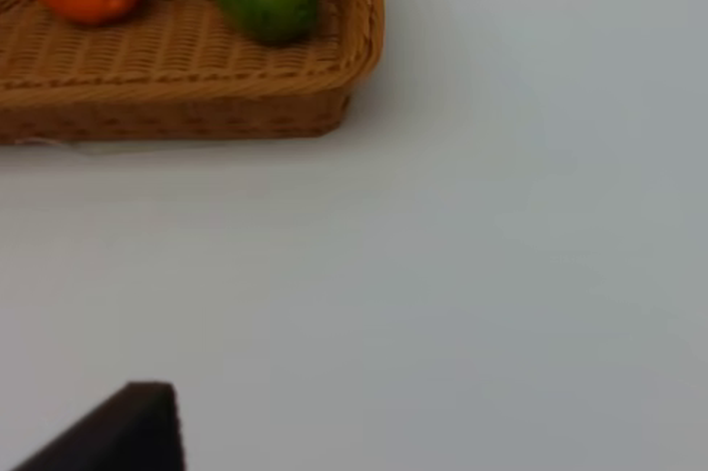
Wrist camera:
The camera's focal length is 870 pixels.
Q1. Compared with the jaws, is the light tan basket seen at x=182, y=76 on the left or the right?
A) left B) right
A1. A

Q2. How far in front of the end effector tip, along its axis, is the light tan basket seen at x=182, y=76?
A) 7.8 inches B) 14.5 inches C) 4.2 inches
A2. B

